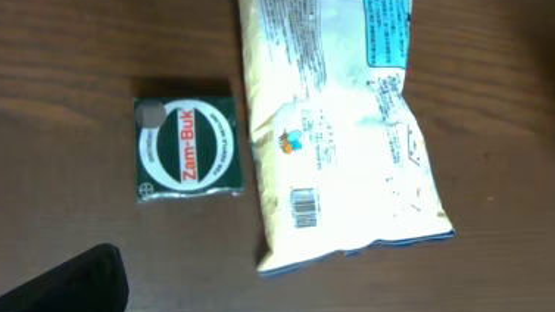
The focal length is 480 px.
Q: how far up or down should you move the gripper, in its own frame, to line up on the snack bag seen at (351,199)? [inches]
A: In the end effector's frame, the vertical correction needed to align with the snack bag seen at (351,199) is 4.6 inches down.
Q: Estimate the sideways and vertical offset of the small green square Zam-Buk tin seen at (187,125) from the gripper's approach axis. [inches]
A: Shift 3.9 inches to the left and 2.7 inches down.
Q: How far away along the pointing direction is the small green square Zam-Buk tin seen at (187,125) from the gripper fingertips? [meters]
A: Approximately 0.188 meters.
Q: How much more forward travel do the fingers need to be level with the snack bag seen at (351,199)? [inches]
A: I'd say 7.0 inches.
